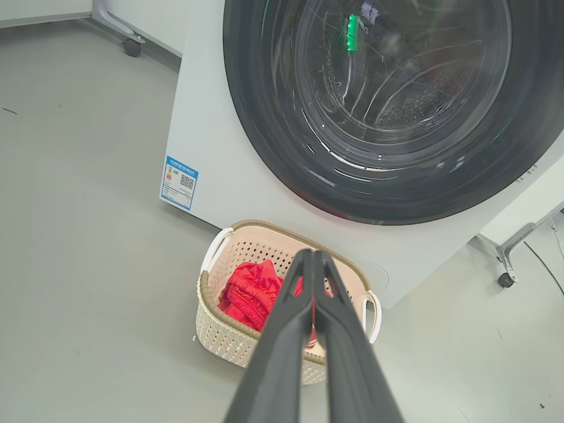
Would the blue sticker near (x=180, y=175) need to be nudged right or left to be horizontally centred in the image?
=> Right.
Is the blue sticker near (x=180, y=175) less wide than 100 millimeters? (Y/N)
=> Y.
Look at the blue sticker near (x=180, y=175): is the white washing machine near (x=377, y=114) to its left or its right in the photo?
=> Right.
